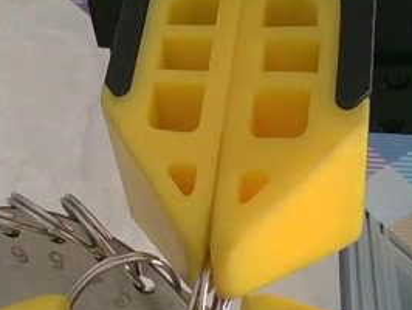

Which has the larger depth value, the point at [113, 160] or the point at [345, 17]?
The point at [113, 160]
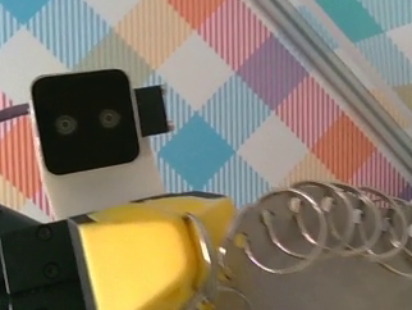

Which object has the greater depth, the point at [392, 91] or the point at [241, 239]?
The point at [392, 91]
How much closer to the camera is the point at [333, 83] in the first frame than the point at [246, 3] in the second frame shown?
26.5 in
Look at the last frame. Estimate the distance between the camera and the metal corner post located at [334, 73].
About 31.2 in
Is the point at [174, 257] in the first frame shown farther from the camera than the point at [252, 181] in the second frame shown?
Nope
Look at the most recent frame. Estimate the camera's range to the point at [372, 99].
About 31.4 in
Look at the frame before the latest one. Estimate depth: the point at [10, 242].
About 5.3 in
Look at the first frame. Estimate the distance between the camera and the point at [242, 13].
About 4.7 in
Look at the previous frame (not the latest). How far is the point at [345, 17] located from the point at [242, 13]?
About 0.8 in
